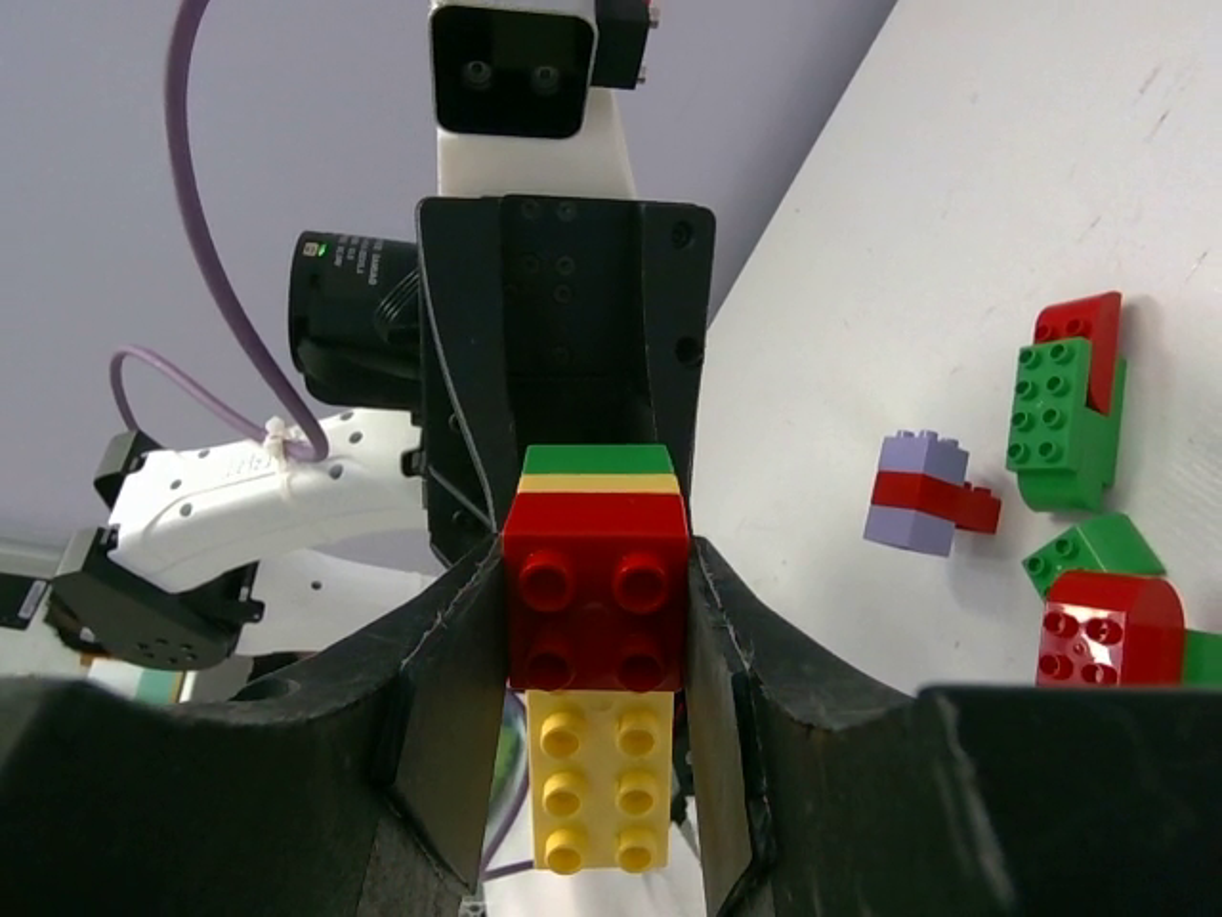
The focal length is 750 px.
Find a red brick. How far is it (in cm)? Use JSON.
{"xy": [596, 593], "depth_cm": 13.2}
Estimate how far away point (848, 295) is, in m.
0.562
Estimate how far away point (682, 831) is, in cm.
57.2
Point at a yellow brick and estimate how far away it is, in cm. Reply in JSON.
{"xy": [598, 784], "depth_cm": 15.8}
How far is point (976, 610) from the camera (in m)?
0.403
